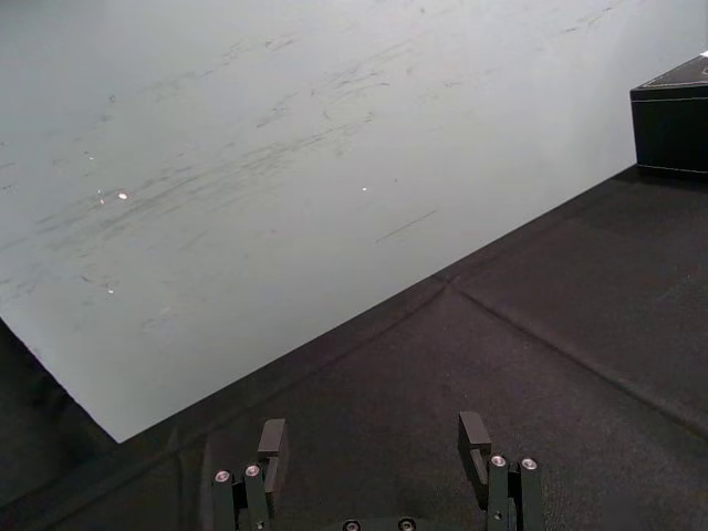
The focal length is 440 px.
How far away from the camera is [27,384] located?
0.564 meters

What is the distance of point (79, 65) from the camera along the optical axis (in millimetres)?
558

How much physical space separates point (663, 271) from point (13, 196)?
0.756m

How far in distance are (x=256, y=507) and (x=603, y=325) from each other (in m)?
0.328

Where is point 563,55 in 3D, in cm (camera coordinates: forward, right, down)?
(67.4, 31.9, -32.6)

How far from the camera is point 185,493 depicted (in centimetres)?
41.0

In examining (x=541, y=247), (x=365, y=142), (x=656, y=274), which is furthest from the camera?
(x=365, y=142)

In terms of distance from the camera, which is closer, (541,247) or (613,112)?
(541,247)

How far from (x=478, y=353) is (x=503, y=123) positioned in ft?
1.382

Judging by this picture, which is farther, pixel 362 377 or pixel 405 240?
pixel 405 240

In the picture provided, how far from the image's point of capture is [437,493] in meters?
0.295

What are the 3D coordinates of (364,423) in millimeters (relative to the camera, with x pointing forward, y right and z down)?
(392, 6, 141)

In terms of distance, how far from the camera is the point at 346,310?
69.2cm

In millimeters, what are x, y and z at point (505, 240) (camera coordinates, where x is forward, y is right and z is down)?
(585, 196, -34)

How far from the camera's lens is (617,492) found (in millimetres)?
235

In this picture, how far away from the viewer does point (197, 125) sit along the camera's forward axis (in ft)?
1.929

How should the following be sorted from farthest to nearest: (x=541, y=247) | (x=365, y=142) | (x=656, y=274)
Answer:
(x=365, y=142) → (x=541, y=247) → (x=656, y=274)

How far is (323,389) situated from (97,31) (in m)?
0.530

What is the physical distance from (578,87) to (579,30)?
8.3 cm

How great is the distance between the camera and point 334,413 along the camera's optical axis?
42.1 centimetres

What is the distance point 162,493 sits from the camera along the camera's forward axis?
0.422 m

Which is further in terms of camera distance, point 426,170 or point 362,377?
point 426,170

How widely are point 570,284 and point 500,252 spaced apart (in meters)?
0.132
